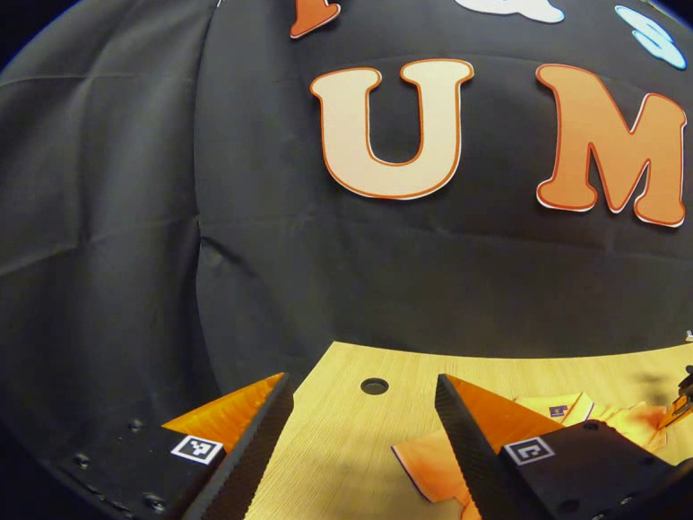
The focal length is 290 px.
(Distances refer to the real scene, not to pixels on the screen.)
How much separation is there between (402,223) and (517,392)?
0.424 m

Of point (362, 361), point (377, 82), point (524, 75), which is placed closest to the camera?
point (524, 75)

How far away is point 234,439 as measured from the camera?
8.0 centimetres

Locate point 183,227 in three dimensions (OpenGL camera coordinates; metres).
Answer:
(-0.354, 0.079, -0.546)

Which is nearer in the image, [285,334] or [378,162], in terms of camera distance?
[378,162]

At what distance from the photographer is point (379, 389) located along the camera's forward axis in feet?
1.649

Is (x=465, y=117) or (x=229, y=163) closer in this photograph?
(x=465, y=117)

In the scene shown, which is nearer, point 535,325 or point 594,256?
point 594,256

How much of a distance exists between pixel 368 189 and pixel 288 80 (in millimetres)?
339

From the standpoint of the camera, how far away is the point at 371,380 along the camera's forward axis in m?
0.530

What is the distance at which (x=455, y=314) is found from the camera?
1.783 feet

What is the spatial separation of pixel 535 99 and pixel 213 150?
0.643 m

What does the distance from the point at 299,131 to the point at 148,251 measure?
1.350ft

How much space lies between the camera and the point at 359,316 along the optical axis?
2.050ft

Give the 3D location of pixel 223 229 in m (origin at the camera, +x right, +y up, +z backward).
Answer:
(-0.266, 0.073, -0.578)

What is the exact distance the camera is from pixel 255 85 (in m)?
0.503

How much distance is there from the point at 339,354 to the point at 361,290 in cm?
18.3

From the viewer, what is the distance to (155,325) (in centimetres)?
49.4

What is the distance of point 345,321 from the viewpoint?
640 millimetres

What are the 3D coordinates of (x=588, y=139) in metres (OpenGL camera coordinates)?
(0.391, 0.225, -0.301)

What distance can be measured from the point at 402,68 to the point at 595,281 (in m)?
0.577

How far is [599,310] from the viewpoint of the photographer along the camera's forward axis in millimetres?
400

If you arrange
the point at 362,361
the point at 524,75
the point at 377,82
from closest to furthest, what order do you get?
the point at 524,75 < the point at 377,82 < the point at 362,361
